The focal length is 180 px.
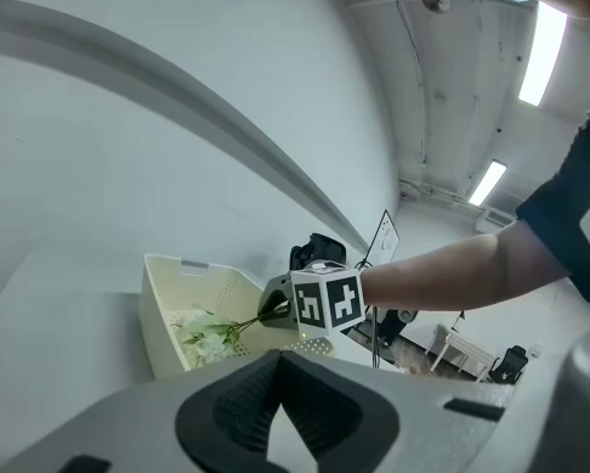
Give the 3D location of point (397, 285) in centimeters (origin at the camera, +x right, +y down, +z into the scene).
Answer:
(14.6, 6.5, 23.6)

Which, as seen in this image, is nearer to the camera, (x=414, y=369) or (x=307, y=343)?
(x=307, y=343)

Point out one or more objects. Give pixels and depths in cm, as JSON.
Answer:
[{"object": "basket", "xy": [168, 308], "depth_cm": 36.4}]

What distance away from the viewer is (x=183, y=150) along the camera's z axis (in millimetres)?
752

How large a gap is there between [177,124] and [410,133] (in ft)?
9.68

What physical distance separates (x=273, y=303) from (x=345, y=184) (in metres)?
1.68

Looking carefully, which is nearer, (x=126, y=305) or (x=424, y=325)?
(x=126, y=305)

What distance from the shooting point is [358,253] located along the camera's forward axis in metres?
3.13

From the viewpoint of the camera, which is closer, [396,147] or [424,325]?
[396,147]

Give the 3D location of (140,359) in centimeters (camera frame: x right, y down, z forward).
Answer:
(-27.3, 20.8, 21.4)

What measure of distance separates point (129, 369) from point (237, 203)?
3.228 feet

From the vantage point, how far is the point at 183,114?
2.290 ft

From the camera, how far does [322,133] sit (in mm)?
1296

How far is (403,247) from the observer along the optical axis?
388.4 centimetres

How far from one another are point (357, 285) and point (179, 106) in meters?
0.99

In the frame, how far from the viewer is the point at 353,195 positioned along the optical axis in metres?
2.00

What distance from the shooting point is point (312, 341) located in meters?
0.31

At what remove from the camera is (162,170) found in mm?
700
